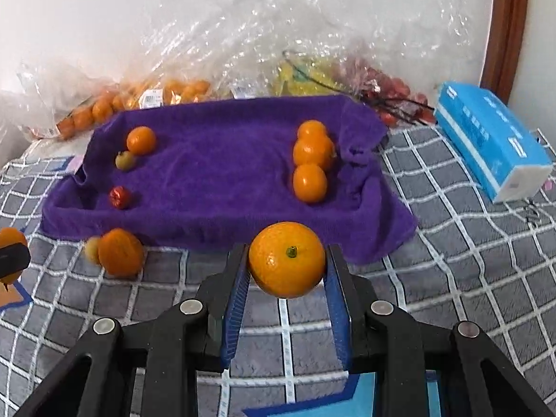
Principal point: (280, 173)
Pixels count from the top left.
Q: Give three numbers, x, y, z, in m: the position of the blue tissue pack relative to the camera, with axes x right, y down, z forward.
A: (0.211, -0.026, 0.232)
